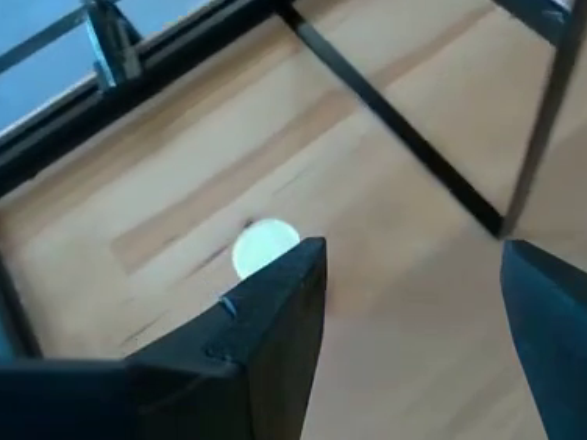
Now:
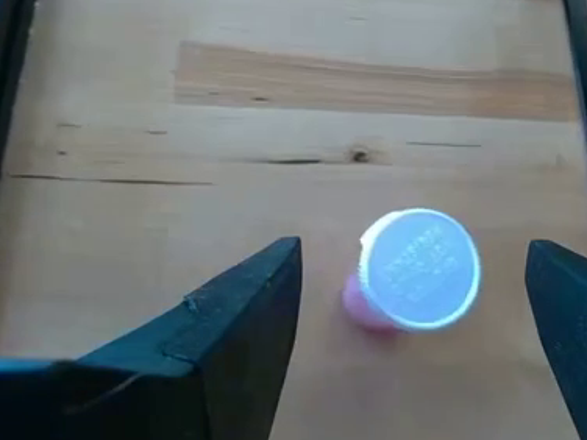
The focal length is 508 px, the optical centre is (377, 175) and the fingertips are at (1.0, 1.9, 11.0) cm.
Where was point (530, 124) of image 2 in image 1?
[333, 130]
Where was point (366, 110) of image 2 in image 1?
[236, 196]
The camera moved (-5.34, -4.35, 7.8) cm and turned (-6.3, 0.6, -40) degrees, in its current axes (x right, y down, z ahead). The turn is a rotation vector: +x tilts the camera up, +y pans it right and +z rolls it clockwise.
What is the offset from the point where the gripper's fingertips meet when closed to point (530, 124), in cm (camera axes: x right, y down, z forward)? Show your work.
Same point in image 1: (333, 130)
Lens distortion: small
Without the rotation = (333, 130) rotated by (6.3, -0.6, 40) degrees = (386, 57)
Parallax in x = 386 - 530 = -144 px
Pixels from centre = 386 - 377 = 9 px
Depth = (focal length · move right - pixels from centre · move ahead) / parallax = (508 · (-5.34) - 9 · 7.8) / (-144) = (-2712.72 - 70.2) / (-144) = -2782.92 / (-144) = 19.3 cm
Right of the camera = (x - centre x) · depth / focal length = (530 - 377) · 19.3 / 508 = 5.8 cm
Down from the camera = (y - centre y) · depth / focal length = (124 - 175) · 19.3 / 508 = -1.9 cm
Offset = (right, down, depth) - fingertips = (5.8, -1.9, 19.3) - (1.0, 1.9, 11.0) = (4.8, -3.8, 8.3) cm
Between the fingers? no
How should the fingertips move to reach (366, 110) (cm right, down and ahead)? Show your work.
Same point in image 1: (236, 196)
Lens distortion: small
Without the rotation = (236, 196) rotated by (6.3, -0.6, 40) degrees = (268, 46)
Parallax in x = 268 - 366 = -98 px
Pixels from centre = 268 - 377 = -109 px
Depth = (focal length · move right - pixels from centre · move ahead) / parallax = (508 · (-5.34) - (-109) · 7.8) / (-98) = (-2712.72 - (-850.2)) / (-98) = -1862.52 / (-98) = 19.0 cm
Right of the camera = (x - centre x) · depth / focal length = (366 - 377) · 19.0 / 508 = -0.4 cm
Down from the camera = (y - centre y) · depth / focal length = (110 - 175) · 19.0 / 508 = -2.4 cm
Offset = (right, down, depth) - fingertips = (-0.4, -2.4, 19.0) - (1.0, 1.9, 11.0) = (-1.4, -4.3, 8.0) cm
Between the fingers? no
